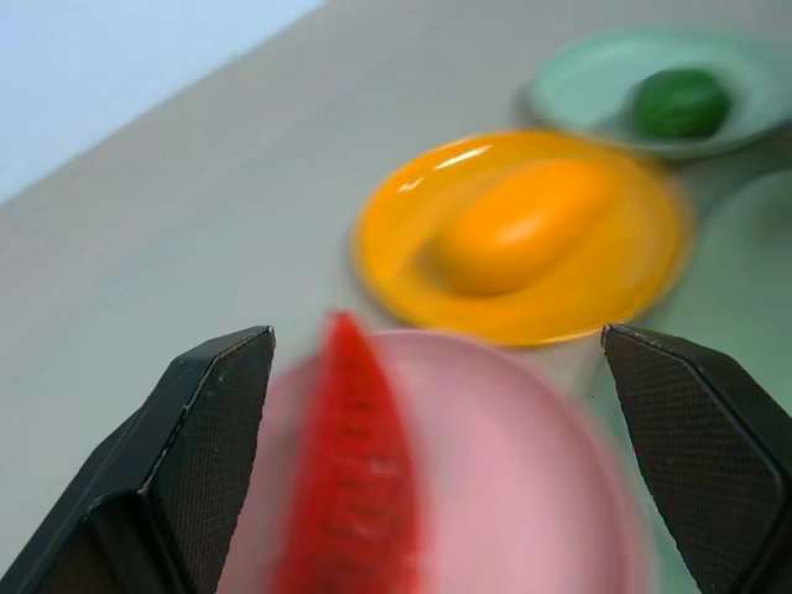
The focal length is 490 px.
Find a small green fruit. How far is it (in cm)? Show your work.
Location: (677, 102)
Opposite edges: (681, 68), (681, 139)
Apparent size = 139 - 68 = 71 px
True size ≈ 5.0 cm
Depth = focal length * true size / apparent size = 490 * 5.0 / 71 = 34.5 cm
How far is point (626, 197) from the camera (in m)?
0.32
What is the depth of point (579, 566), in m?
0.19
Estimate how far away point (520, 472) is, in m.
0.22
